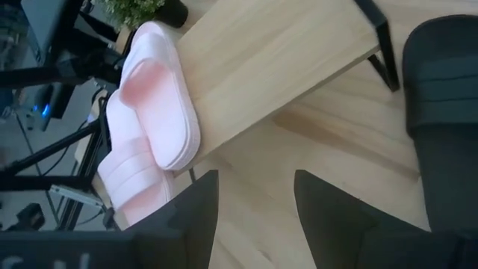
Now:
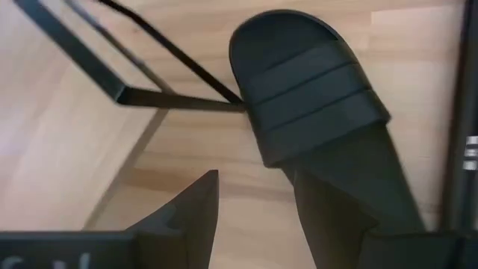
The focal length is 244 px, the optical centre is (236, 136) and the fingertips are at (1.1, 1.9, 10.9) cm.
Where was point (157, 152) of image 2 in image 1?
[309, 104]
